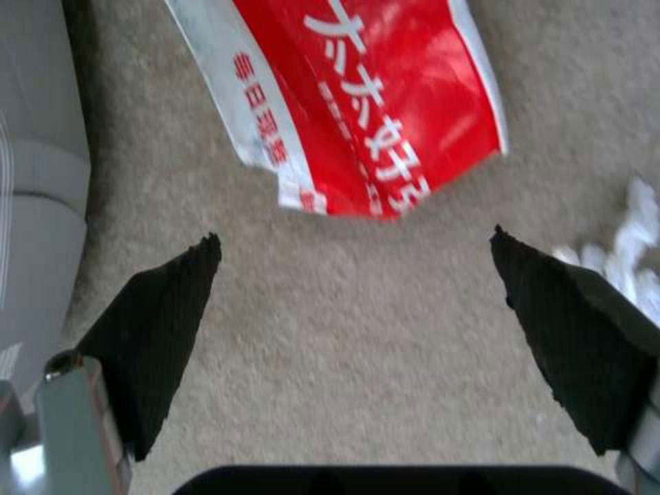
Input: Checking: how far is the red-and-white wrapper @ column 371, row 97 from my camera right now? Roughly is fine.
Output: Looking through the camera, the red-and-white wrapper @ column 371, row 97 is about 14 cm away.
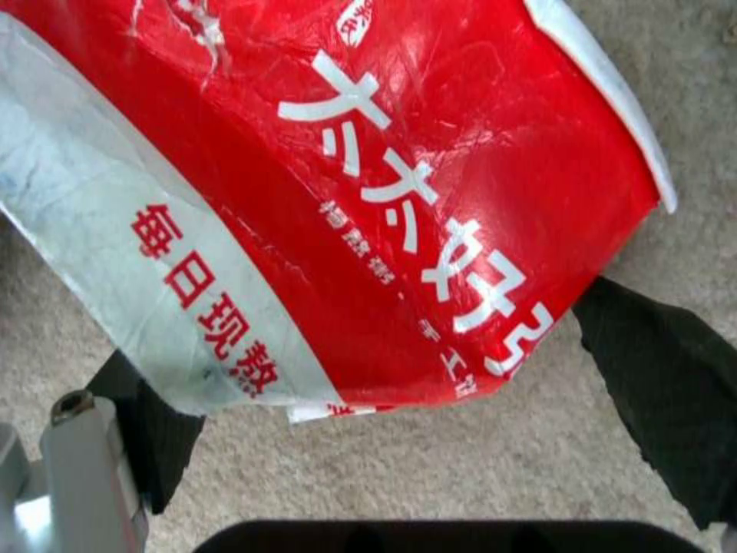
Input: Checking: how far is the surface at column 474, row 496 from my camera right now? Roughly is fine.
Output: Looking through the camera, the surface at column 474, row 496 is about 14 cm away.
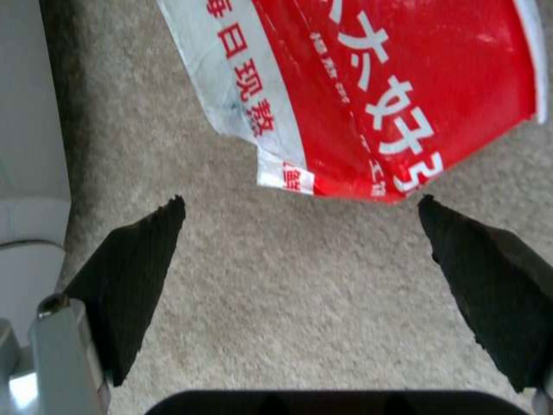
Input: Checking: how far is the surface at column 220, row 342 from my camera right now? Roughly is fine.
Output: Looking through the camera, the surface at column 220, row 342 is about 20 cm away.
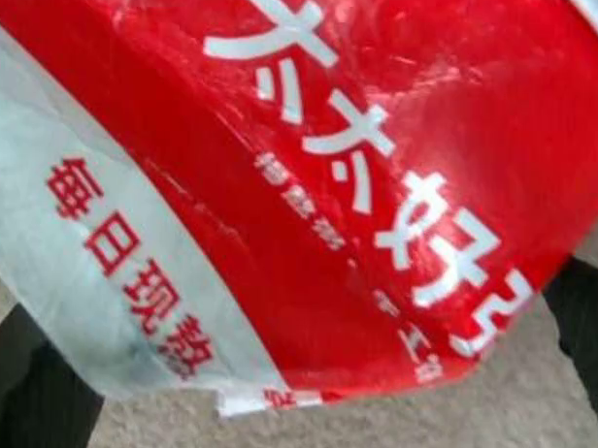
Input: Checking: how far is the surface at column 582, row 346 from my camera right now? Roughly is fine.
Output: Looking through the camera, the surface at column 582, row 346 is about 10 cm away.
